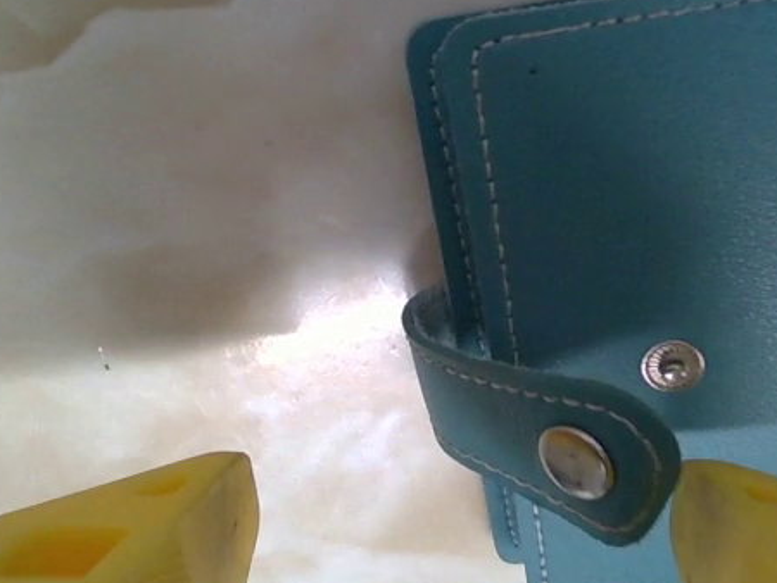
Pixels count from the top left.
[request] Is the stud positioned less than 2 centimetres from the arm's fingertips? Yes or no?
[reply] No
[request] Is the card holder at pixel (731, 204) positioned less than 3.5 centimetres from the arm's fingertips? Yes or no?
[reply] No
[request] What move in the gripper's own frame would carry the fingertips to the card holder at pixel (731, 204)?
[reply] Right 3.5 centimetres, up 3.7 centimetres and forward 1.4 centimetres
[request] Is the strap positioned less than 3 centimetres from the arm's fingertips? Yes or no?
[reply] Yes
